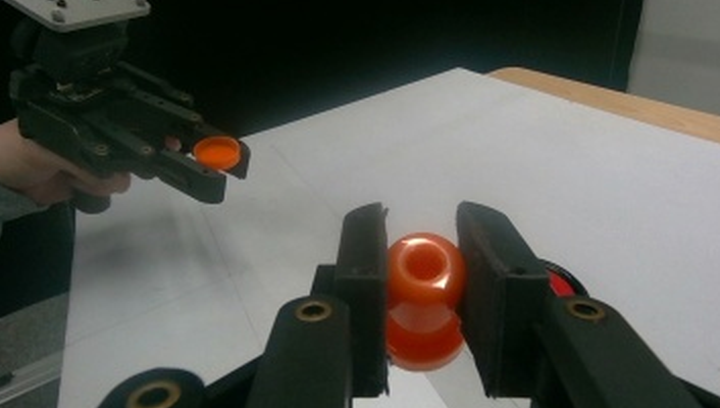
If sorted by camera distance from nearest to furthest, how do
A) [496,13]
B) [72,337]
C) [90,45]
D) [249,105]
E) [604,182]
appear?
1. [90,45]
2. [72,337]
3. [604,182]
4. [249,105]
5. [496,13]

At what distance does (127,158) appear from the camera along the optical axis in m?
0.258

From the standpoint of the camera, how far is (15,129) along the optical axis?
0.282 meters

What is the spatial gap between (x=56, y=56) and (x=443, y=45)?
790 millimetres

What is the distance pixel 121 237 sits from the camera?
0.385m

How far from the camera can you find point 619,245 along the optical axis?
273 millimetres

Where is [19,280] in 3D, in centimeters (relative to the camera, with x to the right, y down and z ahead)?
(-95.0, 21.5, 127.6)

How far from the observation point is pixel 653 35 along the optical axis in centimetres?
143.5

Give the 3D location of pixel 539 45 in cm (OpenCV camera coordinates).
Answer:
(44.1, -38.7, 107.0)

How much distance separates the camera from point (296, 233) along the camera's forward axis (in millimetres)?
348

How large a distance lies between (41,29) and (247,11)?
50.1 cm

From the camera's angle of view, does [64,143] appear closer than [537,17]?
Yes

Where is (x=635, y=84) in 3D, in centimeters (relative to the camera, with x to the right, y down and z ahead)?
(99.9, -43.3, 155.8)

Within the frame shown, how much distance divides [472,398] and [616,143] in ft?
0.937

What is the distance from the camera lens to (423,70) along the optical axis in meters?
0.910

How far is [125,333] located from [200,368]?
0.070m

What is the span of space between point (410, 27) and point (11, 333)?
1416 millimetres

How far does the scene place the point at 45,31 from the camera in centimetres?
23.8

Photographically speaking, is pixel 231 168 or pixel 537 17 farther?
pixel 537 17

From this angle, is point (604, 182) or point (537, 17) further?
point (537, 17)

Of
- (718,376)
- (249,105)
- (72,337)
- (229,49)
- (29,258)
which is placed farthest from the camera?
(29,258)

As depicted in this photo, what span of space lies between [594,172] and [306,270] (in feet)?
0.785

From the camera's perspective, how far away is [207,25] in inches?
26.33
